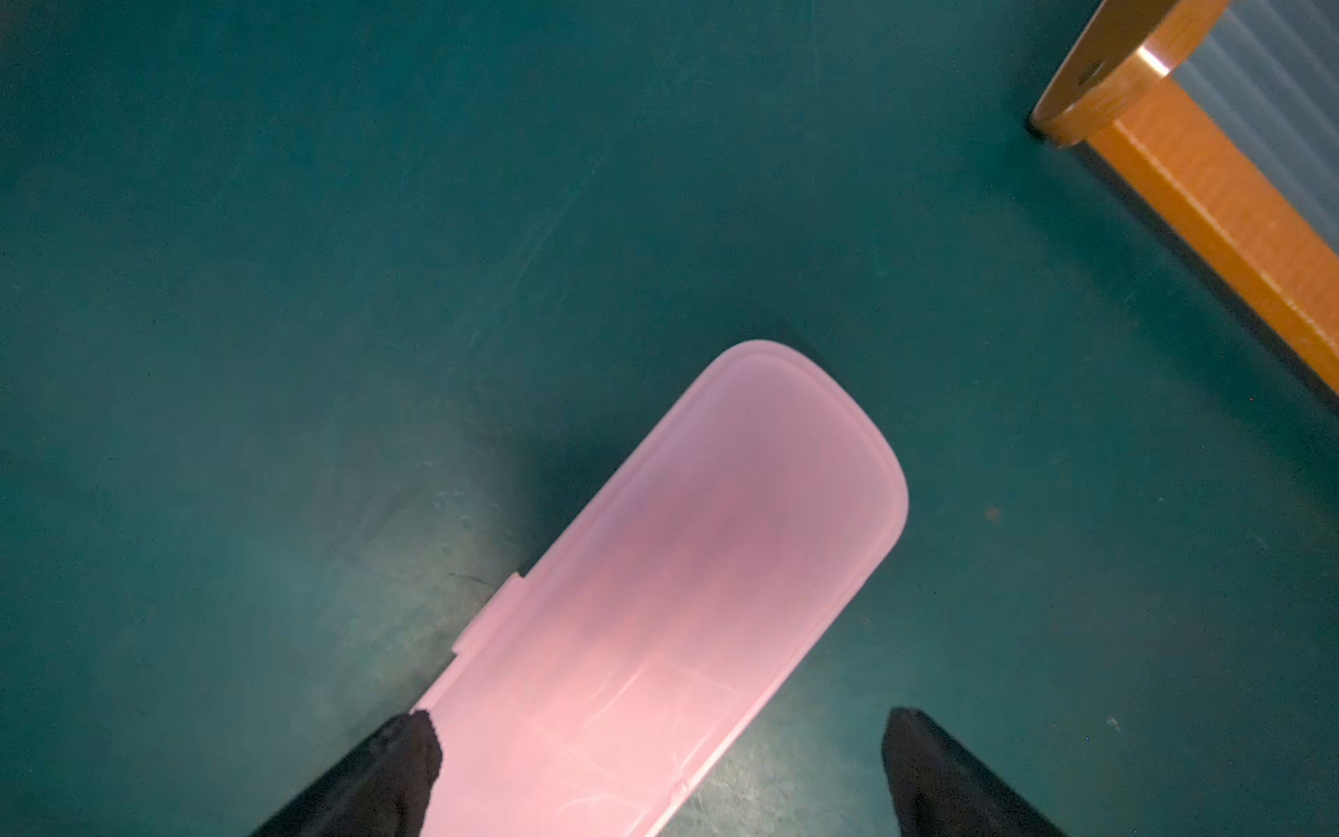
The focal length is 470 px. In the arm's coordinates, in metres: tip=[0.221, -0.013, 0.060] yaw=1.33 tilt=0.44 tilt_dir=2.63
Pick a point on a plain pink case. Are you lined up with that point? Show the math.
Plain pink case: at (688, 579)
Spot straight below the gripper: (642, 627)
Error right in the image ~ 0.014 m
Error up in the image ~ 0.013 m
Image right, in the arm's axes = (cos(yaw), sin(yaw)) = (cos(1.33), sin(1.33)) = (0.238, 0.971)
Image up, in the arm's axes = (-sin(yaw), cos(yaw)) = (-0.971, 0.238)
Move = error right * image right + error up * image up = 0.014 * (0.238, 0.971) + 0.013 * (-0.971, 0.238) = (-0.009, 0.017) m
Goal = tip + move = (0.221, -0.013) + (-0.009, 0.017) = (0.212, 0.004) m
Length of the move = sqrt((-0.009)**2 + 0.017**2) = 0.019 m
Lined up (within 0.02 m)? 0.019 < 0.02, so yes
